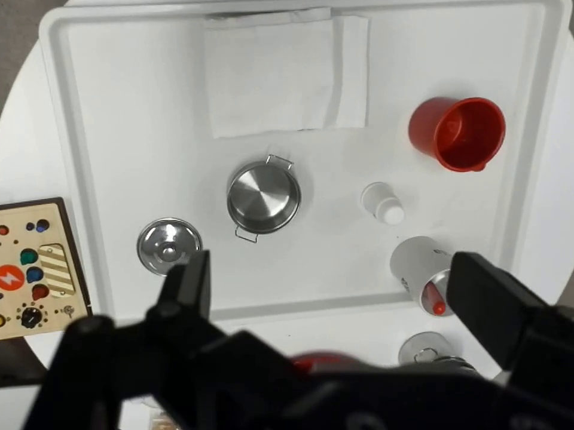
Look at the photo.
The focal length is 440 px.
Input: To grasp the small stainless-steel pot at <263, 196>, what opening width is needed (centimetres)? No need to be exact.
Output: 10 cm
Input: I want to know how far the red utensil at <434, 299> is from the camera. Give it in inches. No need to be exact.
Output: 22 in
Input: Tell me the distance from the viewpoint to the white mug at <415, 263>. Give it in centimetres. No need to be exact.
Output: 60 cm
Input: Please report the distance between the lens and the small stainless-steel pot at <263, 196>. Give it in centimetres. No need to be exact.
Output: 61 cm
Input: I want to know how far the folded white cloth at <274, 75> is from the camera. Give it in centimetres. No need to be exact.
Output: 55 cm
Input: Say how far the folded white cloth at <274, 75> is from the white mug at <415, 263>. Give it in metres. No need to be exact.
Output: 0.32 m
